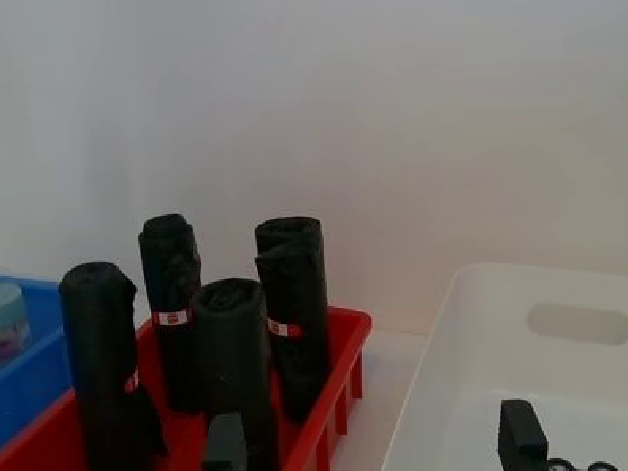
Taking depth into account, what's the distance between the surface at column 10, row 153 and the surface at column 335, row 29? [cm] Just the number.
39.7
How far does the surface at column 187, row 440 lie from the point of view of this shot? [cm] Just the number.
48.6
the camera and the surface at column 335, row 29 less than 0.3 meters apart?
no
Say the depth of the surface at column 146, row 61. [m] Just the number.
0.604
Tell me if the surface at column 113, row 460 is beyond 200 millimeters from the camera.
yes
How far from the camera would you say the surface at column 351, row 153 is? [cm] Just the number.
56.8
